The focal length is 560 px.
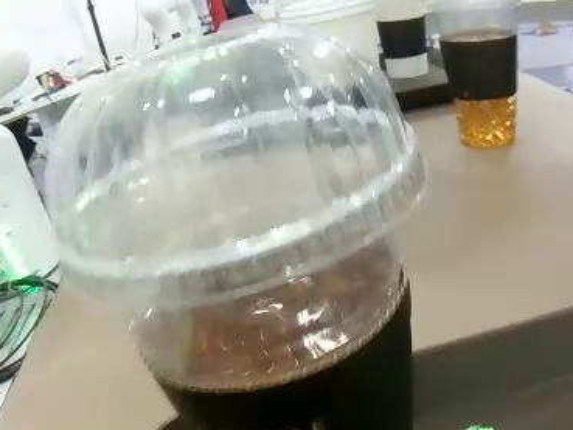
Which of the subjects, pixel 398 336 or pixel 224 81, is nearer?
pixel 224 81

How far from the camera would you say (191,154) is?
0.348 ft

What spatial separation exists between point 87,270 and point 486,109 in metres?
0.470

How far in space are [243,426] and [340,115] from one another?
0.244ft

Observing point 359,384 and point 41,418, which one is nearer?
point 359,384

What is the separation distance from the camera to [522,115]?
1.969 feet

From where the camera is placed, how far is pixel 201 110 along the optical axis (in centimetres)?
10.7

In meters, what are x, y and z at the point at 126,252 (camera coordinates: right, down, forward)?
(-0.031, 0.007, 0.106)

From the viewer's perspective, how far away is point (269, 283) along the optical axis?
10.4cm

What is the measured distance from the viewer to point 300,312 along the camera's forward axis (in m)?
0.112

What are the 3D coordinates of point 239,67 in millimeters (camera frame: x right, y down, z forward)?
(-9, -29, 110)

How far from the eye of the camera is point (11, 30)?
2448mm

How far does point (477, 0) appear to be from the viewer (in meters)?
0.452

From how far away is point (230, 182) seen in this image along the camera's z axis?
105 mm

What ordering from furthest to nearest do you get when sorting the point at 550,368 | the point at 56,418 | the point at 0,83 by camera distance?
1. the point at 0,83
2. the point at 56,418
3. the point at 550,368

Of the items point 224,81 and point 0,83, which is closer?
point 224,81

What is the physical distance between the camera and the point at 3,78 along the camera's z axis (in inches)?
30.60

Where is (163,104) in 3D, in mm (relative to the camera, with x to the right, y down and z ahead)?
(-24, -22, 108)

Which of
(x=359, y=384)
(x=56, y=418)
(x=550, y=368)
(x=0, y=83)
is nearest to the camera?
(x=359, y=384)

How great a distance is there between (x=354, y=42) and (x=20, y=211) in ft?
1.953

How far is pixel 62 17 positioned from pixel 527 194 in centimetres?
262.9

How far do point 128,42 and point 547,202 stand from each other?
269.9 cm

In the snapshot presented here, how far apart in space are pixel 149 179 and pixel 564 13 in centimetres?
222.3
